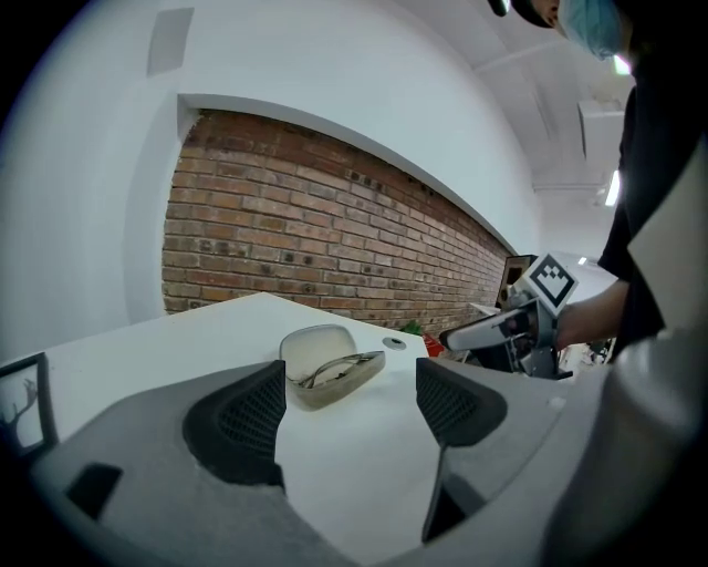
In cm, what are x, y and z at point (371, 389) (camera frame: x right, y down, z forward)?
(2.9, 18.3, 25.3)

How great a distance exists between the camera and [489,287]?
5.077ft

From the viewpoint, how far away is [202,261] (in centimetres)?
49.5

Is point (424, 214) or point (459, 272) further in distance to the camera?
point (459, 272)

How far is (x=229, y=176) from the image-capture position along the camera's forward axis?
472mm

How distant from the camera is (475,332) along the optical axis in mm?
168

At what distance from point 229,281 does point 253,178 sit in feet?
1.321

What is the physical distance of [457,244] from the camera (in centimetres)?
110.5

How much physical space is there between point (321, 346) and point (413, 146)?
88.1cm

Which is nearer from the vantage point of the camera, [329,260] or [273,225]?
[273,225]

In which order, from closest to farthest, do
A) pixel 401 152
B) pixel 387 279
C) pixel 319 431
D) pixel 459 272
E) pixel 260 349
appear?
pixel 319 431, pixel 260 349, pixel 401 152, pixel 387 279, pixel 459 272

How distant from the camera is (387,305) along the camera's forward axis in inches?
35.99

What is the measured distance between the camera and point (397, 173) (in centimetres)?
77.5

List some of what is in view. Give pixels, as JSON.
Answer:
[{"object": "case", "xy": [329, 377]}]

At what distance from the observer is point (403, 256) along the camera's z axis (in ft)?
2.934

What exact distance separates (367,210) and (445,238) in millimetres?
622

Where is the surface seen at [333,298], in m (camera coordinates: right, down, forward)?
(-0.096, 0.080, 0.762)

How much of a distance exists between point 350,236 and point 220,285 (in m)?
0.573
